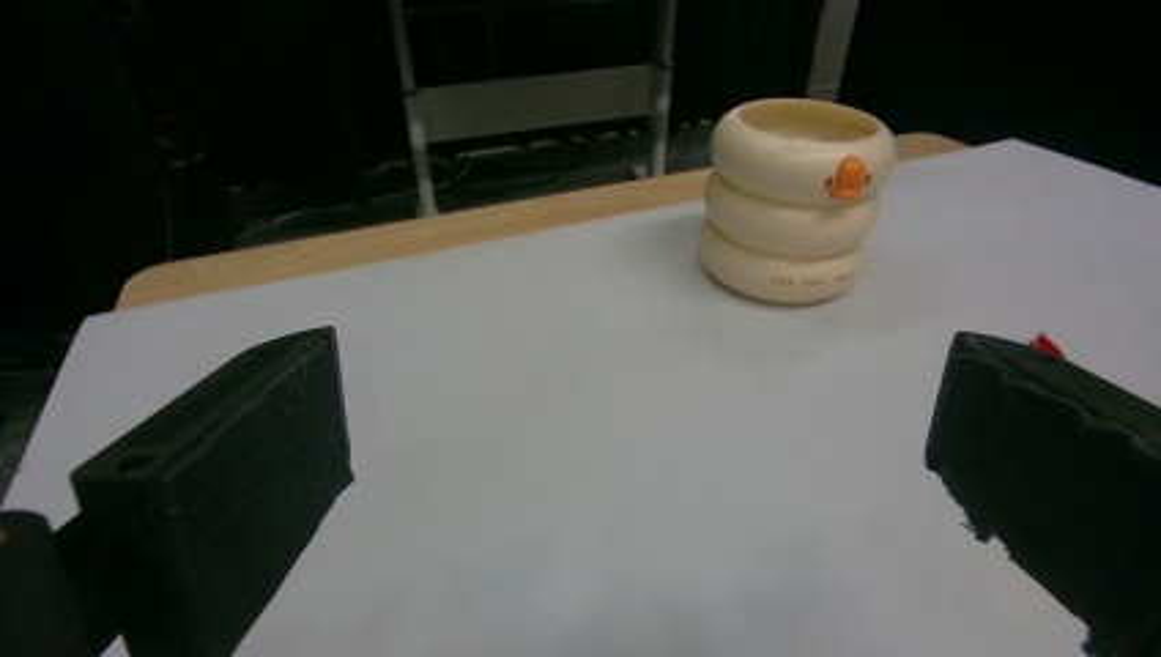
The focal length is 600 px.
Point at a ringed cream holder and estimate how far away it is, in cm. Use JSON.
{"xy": [800, 149], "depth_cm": 31.2}
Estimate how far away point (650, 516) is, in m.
0.249
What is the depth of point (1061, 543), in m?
0.068
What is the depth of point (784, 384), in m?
0.312
